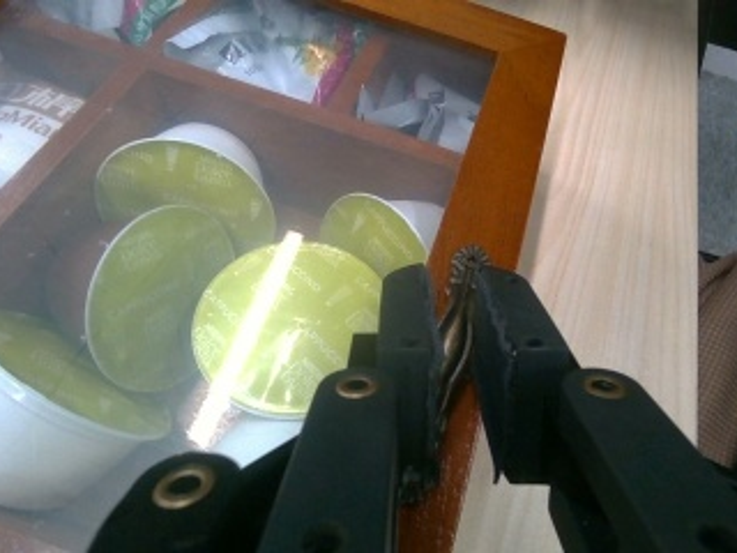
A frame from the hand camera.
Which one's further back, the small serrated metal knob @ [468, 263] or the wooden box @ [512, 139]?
wooden box
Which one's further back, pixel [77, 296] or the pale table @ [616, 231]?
pale table @ [616, 231]
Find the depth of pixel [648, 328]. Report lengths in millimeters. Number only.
194
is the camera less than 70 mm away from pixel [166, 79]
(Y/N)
N
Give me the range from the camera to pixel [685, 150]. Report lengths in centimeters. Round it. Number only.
25
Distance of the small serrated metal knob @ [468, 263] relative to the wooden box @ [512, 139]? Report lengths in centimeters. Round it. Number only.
5
